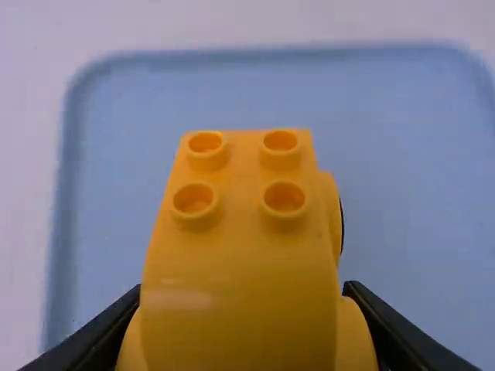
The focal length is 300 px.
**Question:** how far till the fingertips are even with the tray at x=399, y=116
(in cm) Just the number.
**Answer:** 11.8

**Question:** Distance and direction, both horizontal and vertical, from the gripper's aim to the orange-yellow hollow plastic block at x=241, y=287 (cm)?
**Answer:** 0.2 to the left, 3.2 up

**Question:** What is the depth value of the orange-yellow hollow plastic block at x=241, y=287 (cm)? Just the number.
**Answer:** 5.6

